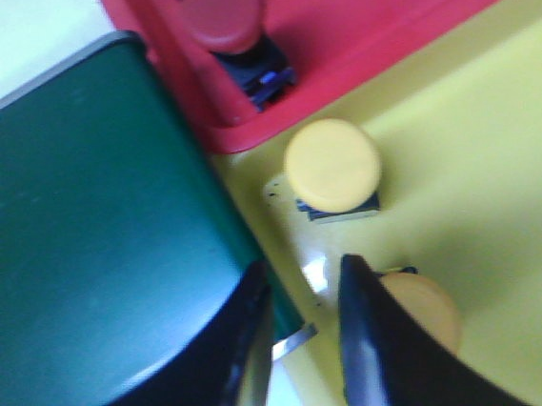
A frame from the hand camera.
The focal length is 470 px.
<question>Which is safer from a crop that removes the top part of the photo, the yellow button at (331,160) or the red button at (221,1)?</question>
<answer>the yellow button</answer>
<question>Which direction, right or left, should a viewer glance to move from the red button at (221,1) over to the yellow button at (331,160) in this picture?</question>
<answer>right</answer>
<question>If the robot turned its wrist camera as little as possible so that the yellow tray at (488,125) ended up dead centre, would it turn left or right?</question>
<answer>right</answer>
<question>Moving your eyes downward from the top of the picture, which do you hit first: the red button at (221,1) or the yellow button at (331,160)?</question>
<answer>the red button</answer>
